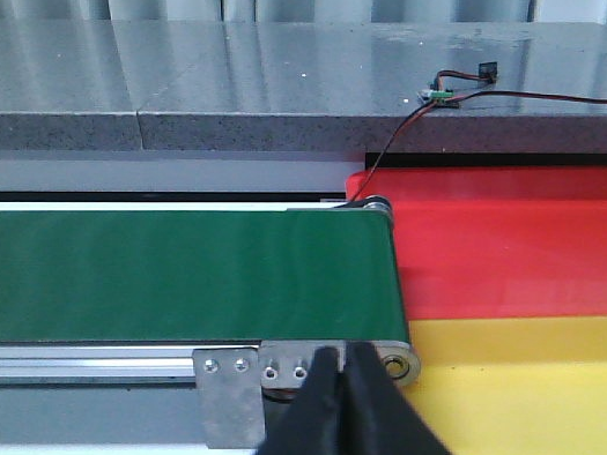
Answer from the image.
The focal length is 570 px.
Q: Which side of the frame should the arm head for if it wants to avoid the green conveyor belt located at (x=59, y=275): right or left? Return JSON.
A: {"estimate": "right"}
Q: To centre the yellow tray located at (x=580, y=415) in the photo, should the camera be panned right or left? Return JSON.
A: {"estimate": "right"}
Q: Answer true or false: in the wrist camera view, the gripper is to the right of the green conveyor belt located at (x=59, y=275). Return JSON.
A: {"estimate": "true"}
Q: If the camera had to face away from the red tray located at (x=496, y=241), which way would it rotate, right or left? Return JSON.
A: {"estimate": "left"}
